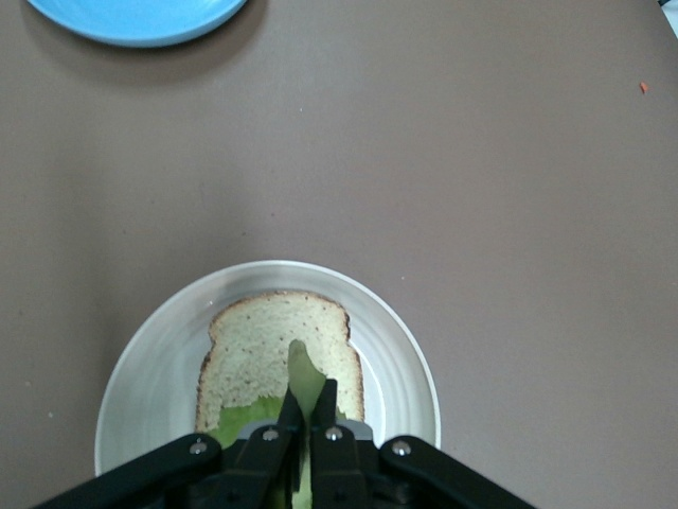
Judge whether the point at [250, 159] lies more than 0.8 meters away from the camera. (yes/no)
no

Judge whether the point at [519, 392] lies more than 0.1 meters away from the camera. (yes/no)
yes

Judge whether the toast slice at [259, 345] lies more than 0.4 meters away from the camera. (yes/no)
no

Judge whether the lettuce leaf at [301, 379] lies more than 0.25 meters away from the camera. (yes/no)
no

